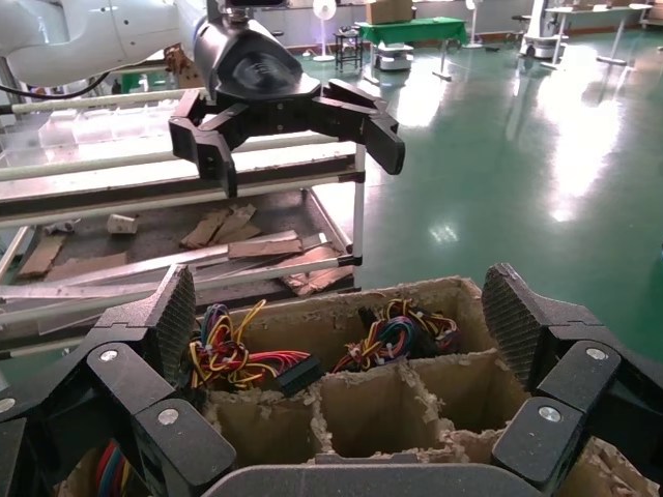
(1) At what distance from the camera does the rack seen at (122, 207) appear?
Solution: 1.064 meters or so.
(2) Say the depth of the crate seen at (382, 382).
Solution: 0.415 meters from the camera.
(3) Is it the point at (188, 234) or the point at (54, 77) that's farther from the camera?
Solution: The point at (188, 234) is further.
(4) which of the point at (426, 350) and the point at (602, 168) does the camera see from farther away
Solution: The point at (602, 168) is further.
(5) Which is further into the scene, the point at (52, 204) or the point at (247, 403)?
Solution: the point at (52, 204)
